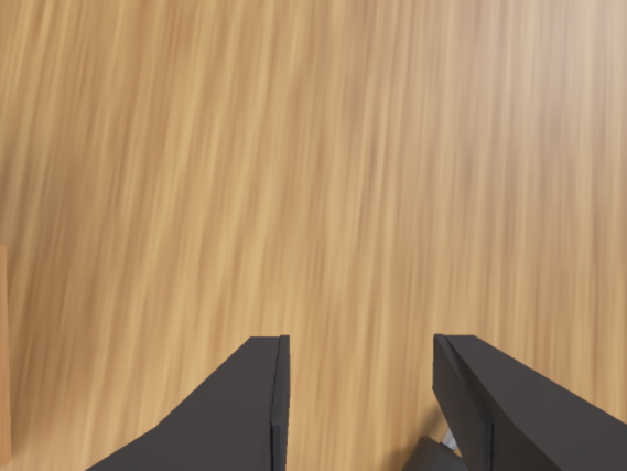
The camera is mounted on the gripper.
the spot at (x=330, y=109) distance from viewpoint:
19 centimetres.
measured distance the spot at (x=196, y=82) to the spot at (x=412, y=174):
7 centimetres.
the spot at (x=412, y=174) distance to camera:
19 centimetres.
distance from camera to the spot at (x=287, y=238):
18 centimetres.
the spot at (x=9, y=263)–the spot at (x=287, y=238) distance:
7 centimetres.
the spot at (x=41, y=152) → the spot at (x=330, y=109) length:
8 centimetres.
